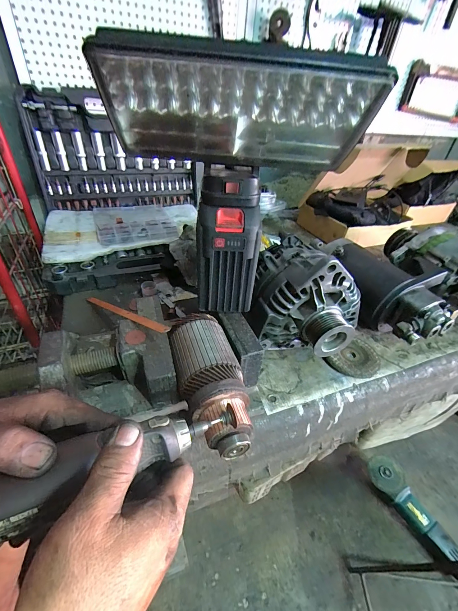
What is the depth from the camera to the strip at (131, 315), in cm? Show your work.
Edge pixels: (86, 299), (169, 331)
Actual span parallel to the image plane ≈ 12.9 cm
Apparent span = √((169 - 86)² + (331 - 299)²) = 89 px
Focal length ≈ 280 px
Distance from the camera = focal length · actual span / apparent span = 280 · 12.9 / 89 = 40.6 cm
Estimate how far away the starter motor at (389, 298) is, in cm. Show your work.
Edge pixels: (323, 244), (454, 323)
Actual span parallel to the image plane ≈ 29.2 cm
Apparent span = √((454 - 323)² + (323 - 244)²) = 153 px
Distance from the camera = focal length · actual span / apparent span = 280 · 29.2 / 153 = 53.4 cm
